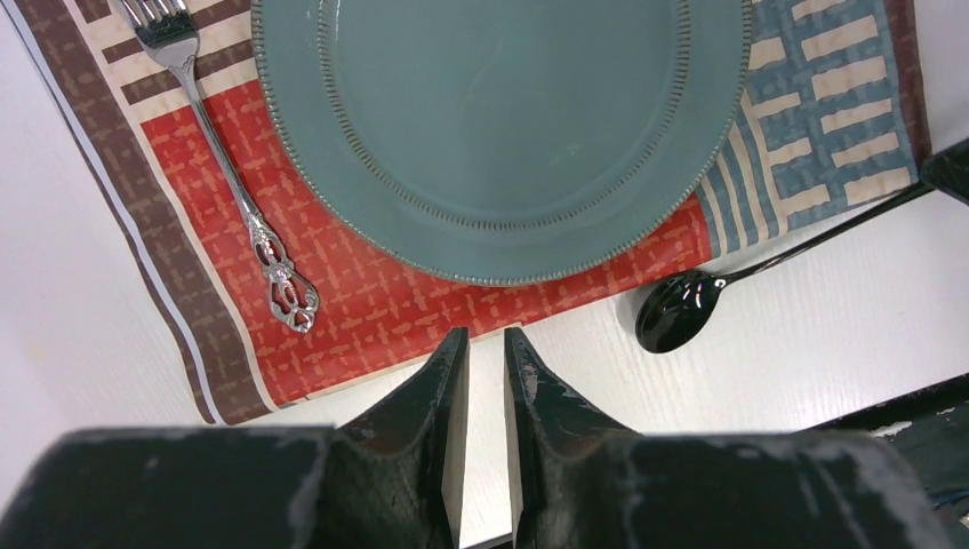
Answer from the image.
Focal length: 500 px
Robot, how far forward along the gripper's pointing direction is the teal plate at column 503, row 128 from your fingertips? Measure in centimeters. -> About 12.6 centimeters.
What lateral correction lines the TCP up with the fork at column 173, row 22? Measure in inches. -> Left 5.7 inches.
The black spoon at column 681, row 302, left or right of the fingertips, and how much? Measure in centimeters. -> Right 10.0 centimeters.
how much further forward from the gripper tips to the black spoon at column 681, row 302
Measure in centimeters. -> About 7.1 centimeters.
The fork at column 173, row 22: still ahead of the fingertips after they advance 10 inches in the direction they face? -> Nope.
